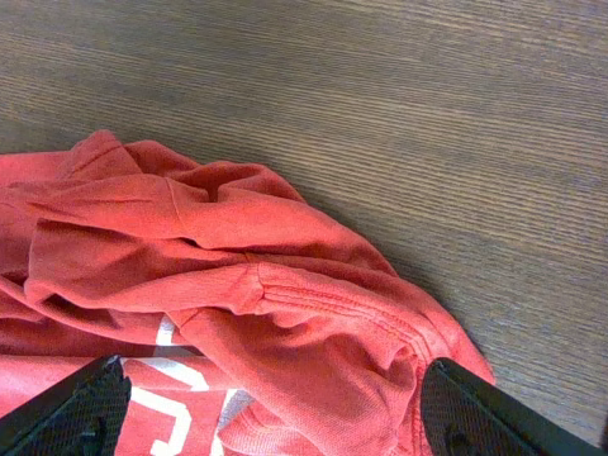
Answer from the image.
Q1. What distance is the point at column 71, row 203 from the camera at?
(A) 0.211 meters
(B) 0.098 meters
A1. A

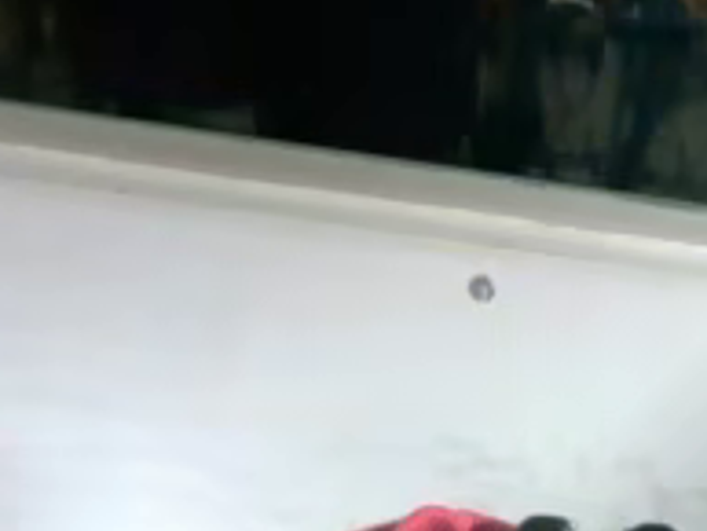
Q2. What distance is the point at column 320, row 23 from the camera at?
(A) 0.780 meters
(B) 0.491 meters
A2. A

